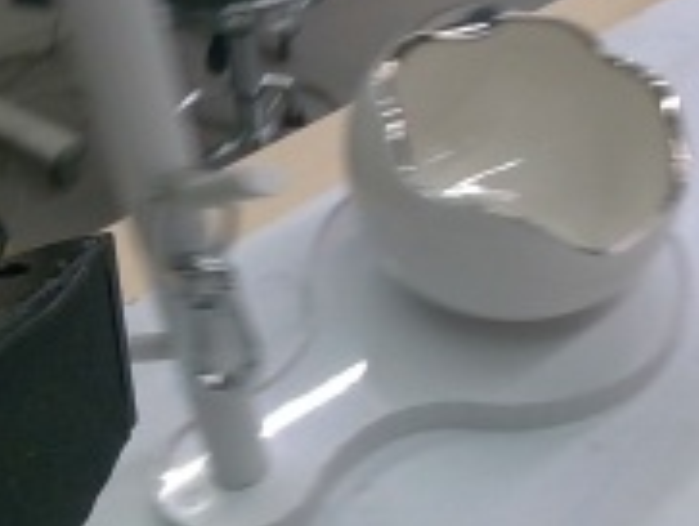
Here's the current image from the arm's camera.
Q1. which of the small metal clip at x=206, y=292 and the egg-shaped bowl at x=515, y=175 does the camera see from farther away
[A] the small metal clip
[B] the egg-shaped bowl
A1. B

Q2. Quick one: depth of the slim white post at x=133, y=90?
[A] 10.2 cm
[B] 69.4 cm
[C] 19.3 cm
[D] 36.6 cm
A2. C

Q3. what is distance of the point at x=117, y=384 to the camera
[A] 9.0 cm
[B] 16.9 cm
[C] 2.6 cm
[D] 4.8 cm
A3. A

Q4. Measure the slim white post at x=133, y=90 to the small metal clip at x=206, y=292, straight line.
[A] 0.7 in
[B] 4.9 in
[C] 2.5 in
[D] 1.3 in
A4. C

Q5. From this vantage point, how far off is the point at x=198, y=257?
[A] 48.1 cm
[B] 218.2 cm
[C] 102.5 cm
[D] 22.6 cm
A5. D

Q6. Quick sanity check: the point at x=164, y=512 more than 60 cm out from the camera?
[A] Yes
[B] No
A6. B

